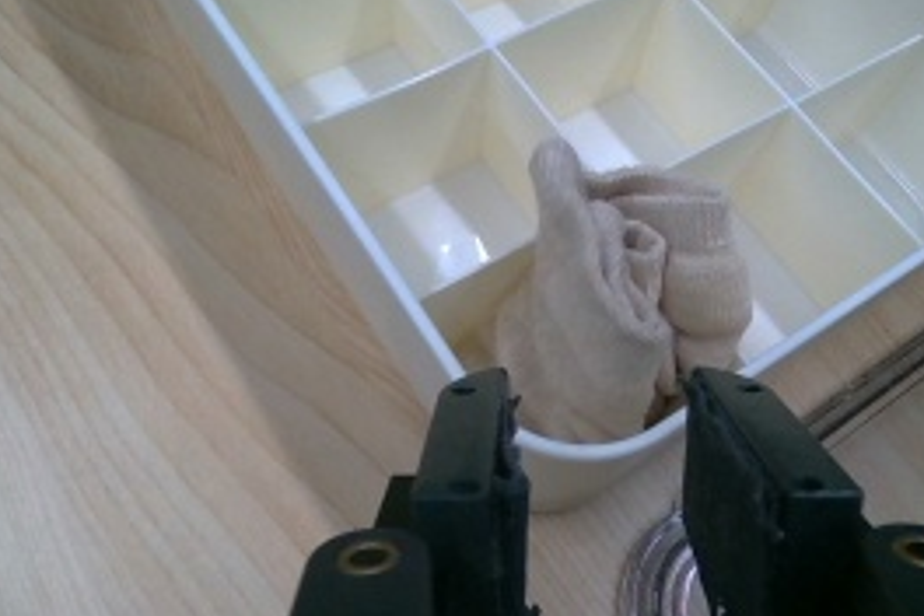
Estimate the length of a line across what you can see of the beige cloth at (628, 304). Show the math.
Real span ≈ 5.1 cm
Endpoints: (526, 283), (742, 329)
Apparent span = √((742 - 526)² + (329 - 283)²) = 221 px
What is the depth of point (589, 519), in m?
0.210
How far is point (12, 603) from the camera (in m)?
0.187
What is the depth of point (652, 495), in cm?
21.5
